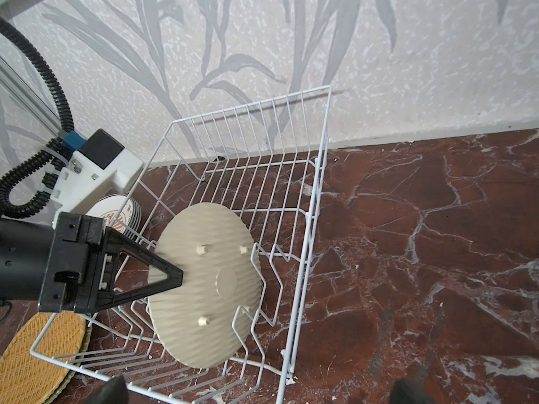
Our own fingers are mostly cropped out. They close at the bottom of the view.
- Is 310mm more than the distance from the fingertips to the pale textured plate at <221, 286>?
- yep
